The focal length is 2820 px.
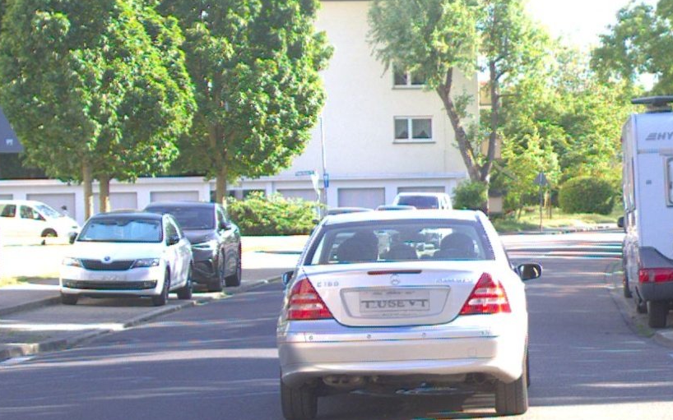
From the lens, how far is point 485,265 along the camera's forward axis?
18.5m

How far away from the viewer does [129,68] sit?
72528 millimetres

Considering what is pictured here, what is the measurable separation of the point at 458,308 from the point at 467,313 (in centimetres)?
8

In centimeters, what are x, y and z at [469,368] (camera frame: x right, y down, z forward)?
(85, 100, 1792)

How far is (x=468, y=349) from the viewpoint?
17.9 m

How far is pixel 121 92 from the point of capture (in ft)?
238

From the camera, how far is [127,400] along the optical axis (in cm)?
2224

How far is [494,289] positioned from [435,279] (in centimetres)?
38

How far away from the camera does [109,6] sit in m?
73.2

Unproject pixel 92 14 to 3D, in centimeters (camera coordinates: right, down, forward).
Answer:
(-625, -499, 7275)

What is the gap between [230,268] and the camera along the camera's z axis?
50.6 meters

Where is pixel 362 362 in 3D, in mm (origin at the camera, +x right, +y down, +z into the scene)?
(164, 966, 17947)

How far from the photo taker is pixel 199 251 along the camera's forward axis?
150 feet

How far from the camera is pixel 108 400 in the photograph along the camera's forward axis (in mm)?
22303
